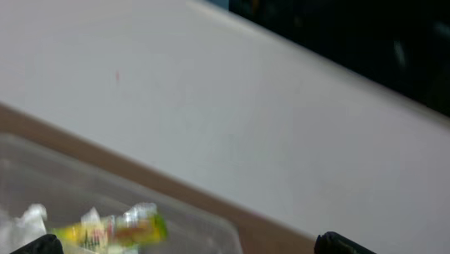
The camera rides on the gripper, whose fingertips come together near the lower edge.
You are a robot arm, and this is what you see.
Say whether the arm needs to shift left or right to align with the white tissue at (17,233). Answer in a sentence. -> It's left for the white tissue at (17,233).
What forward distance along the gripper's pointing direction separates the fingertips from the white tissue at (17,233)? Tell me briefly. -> Around 9.7 centimetres forward.
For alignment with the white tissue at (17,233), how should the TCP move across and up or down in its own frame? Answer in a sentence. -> Move the gripper 13.9 centimetres left and 8.5 centimetres down.
